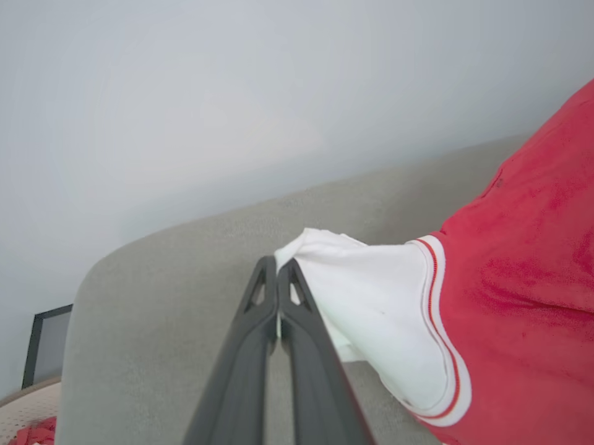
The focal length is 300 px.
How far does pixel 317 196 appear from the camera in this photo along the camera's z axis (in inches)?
16.82

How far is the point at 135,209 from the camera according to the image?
57.8 cm

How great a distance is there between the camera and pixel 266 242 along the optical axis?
0.381 metres

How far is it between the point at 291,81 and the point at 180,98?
0.523 ft

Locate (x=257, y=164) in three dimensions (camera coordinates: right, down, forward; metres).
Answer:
(-0.072, -0.104, 0.540)

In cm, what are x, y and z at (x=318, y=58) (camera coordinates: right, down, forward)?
(2.9, -22.4, 40.6)

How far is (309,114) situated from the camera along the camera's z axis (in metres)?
0.474

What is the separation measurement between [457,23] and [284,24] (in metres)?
0.235

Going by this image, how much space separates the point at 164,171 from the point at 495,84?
0.571 metres

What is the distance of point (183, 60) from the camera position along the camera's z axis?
1.227 feet

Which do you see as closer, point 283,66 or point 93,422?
point 93,422

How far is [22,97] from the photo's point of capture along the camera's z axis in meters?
0.369

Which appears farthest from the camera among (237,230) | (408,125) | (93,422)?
(408,125)

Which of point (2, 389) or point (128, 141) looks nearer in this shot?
point (128, 141)

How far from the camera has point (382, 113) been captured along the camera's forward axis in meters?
0.497

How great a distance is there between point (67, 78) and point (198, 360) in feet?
1.271

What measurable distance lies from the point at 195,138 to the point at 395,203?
32.0 centimetres

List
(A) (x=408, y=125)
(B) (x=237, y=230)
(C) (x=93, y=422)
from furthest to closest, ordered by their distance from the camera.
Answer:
(A) (x=408, y=125), (B) (x=237, y=230), (C) (x=93, y=422)

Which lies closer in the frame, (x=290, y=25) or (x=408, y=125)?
(x=290, y=25)

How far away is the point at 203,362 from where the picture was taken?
11.90 inches

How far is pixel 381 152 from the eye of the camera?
0.570 metres

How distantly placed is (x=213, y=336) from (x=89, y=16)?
38.2 cm

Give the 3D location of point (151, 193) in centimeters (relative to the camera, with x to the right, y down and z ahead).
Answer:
(-27.6, -5.4, 55.4)
